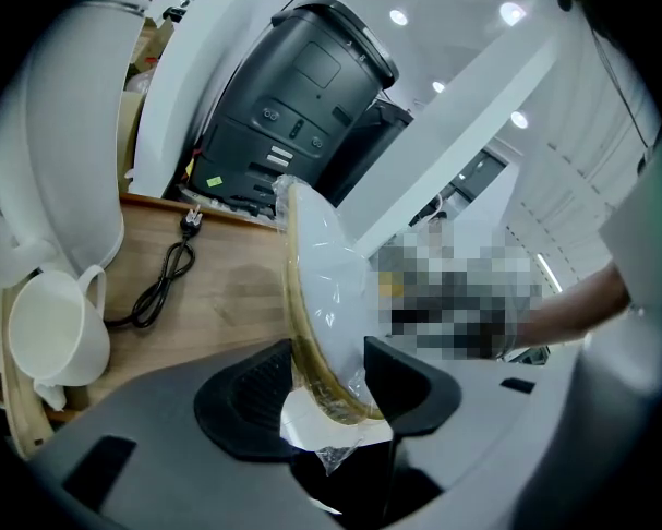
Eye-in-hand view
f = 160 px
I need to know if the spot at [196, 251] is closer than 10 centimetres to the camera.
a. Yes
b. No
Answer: b
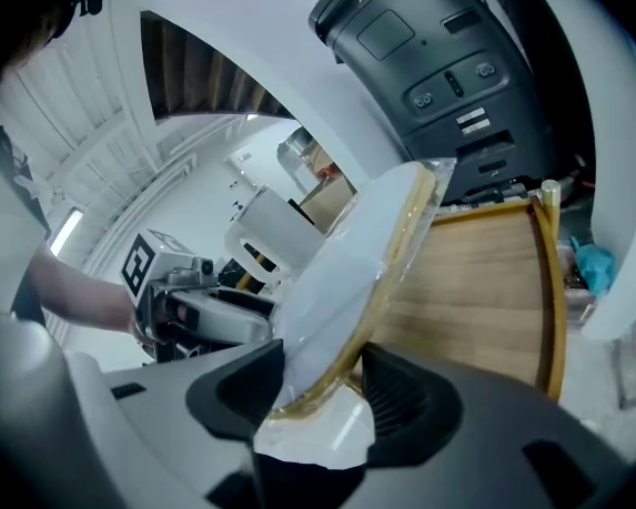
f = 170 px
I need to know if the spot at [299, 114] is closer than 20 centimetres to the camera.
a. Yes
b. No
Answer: b
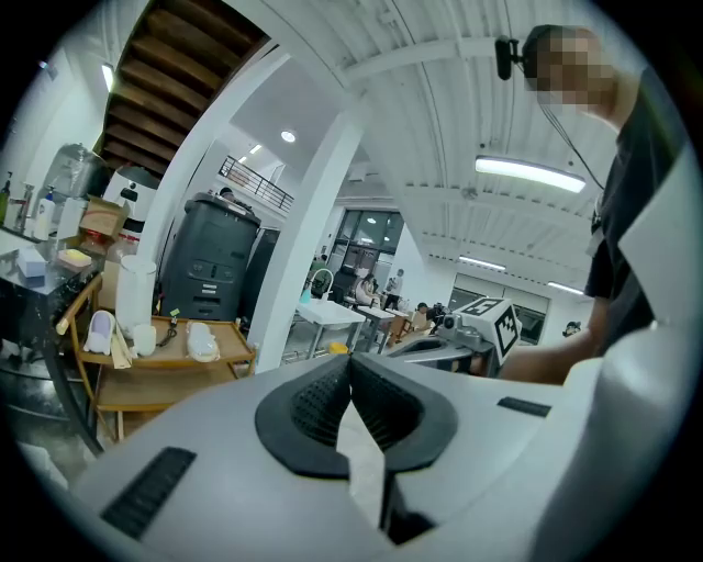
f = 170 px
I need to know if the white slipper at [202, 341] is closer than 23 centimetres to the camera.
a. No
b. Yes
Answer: a
